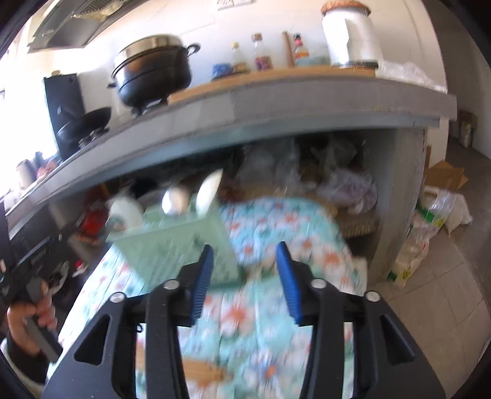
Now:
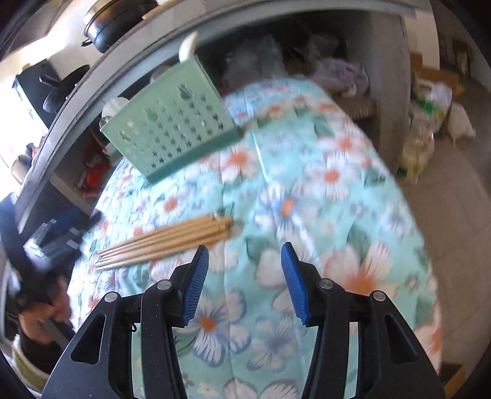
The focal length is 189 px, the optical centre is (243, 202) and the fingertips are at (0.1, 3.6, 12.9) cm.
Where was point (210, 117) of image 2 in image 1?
[218, 266]
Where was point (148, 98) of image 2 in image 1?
[162, 234]
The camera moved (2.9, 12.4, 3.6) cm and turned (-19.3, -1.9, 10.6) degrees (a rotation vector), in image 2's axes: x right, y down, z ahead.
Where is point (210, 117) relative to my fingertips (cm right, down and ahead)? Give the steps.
In image 1: (218, 266)
Lens distortion: too large to triangulate
Depth ≈ 24.2 cm
Right of the camera ≈ -4.6 cm
Down from the camera ≈ -11.9 cm
Offset = (right, down, depth) − fingertips = (-4.6, -11.9, 24.2) − (0.1, 3.6, 12.9) = (-4.7, -15.5, 11.3) cm
Between the fingers? no
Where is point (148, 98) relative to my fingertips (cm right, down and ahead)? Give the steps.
In image 1: (162, 234)
Lens distortion: too large to triangulate
Depth ≈ 20.5 cm
Right of the camera ≈ -12.8 cm
Down from the camera ≈ -14.1 cm
Offset = (right, down, depth) − fingertips = (-12.8, -14.1, 20.5) − (0.1, 3.6, 12.9) = (-12.9, -17.7, 7.6) cm
Between the fingers? no
